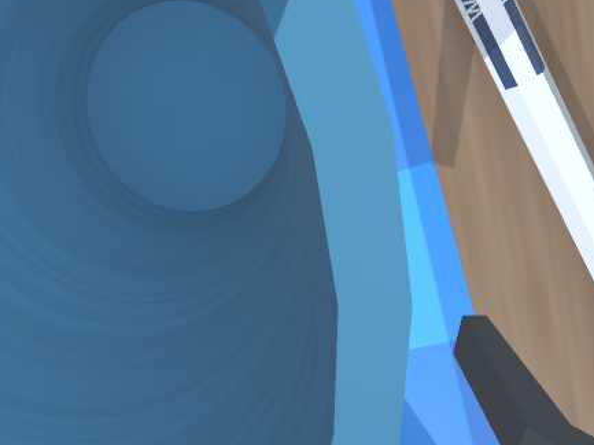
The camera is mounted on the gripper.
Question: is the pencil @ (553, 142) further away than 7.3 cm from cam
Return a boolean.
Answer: True

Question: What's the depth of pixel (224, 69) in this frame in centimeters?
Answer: Approximately 11.8 cm.

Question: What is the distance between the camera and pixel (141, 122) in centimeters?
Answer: Approximately 12.3 cm.

